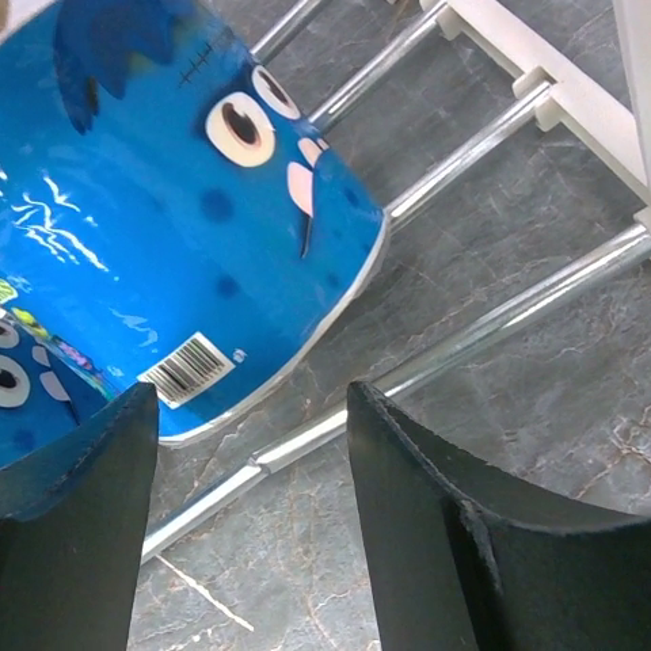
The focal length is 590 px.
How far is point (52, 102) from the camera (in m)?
0.136
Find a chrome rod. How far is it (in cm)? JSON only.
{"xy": [621, 254], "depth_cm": 16.1}
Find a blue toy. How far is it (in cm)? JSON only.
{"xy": [130, 186], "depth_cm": 14.4}
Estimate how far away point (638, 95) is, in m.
0.094
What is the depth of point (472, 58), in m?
0.228
